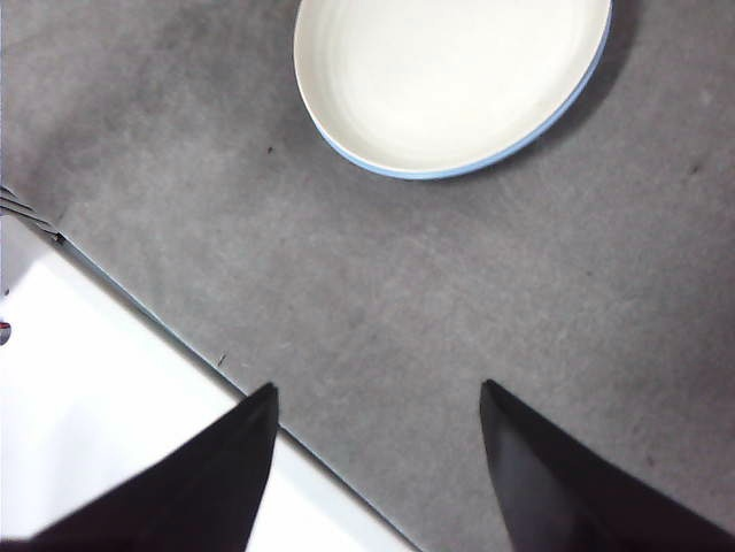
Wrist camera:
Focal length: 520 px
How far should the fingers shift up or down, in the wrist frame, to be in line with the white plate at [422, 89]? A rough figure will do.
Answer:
Up 6 cm.
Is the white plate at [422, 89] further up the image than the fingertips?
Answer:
Yes.
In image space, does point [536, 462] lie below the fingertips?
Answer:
Yes.
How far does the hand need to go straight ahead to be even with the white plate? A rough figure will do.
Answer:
About 27 cm.
